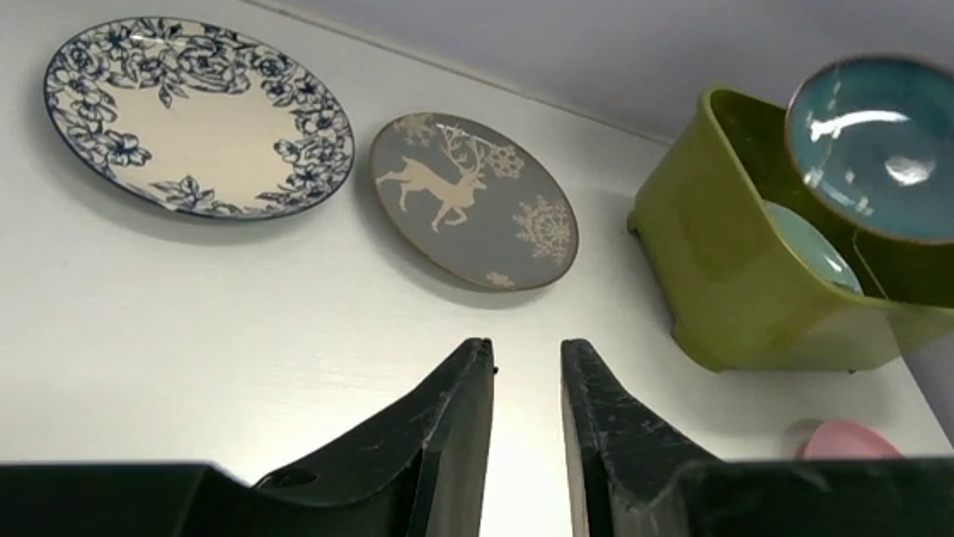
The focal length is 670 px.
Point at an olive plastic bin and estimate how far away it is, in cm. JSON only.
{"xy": [747, 302], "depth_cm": 59.3}
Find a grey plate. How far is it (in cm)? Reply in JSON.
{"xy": [464, 191], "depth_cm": 62.6}
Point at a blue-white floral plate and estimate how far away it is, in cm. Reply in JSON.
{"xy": [198, 118], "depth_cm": 51.4}
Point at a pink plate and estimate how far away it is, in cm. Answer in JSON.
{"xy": [839, 438], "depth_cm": 68.2}
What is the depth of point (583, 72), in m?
0.822
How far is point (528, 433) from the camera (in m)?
0.510
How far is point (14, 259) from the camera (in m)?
0.390
